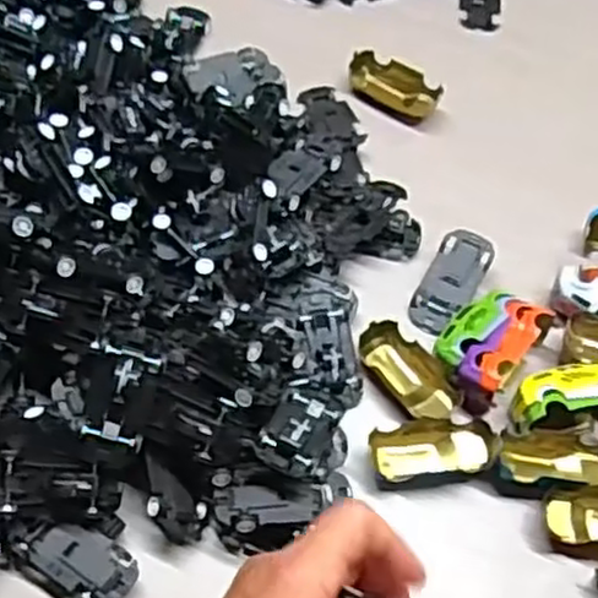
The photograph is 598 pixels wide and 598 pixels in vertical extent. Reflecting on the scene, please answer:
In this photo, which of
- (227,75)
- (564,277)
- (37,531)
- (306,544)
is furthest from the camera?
(227,75)

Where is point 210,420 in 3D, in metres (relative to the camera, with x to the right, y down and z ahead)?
(-0.042, 0.057, 0.381)

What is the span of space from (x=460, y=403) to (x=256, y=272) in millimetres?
132

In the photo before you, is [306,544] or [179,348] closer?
[306,544]

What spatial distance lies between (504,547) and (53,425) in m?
0.231

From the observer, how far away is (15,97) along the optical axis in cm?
45.5

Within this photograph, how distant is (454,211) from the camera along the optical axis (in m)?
0.525

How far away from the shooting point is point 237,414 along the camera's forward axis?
15.28 inches

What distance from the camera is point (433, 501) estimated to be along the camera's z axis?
421mm

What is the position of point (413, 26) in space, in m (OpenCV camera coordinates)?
(0.081, -0.190, 0.631)

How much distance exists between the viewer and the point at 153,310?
1.476 ft

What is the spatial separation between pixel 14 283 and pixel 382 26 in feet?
1.163

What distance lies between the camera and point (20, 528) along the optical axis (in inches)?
14.57

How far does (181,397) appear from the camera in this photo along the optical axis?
15.03 inches

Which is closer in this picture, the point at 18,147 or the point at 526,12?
the point at 18,147

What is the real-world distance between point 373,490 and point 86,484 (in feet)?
0.472

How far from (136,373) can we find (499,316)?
0.656ft

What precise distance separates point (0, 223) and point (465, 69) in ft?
1.150

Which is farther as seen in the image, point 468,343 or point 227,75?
point 227,75

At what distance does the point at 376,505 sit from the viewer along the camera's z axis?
0.415 meters

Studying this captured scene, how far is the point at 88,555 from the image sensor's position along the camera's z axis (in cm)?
36.7

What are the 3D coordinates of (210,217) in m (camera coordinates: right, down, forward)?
(-0.051, -0.044, 0.484)

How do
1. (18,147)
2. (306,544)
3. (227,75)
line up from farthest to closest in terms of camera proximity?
(227,75)
(18,147)
(306,544)
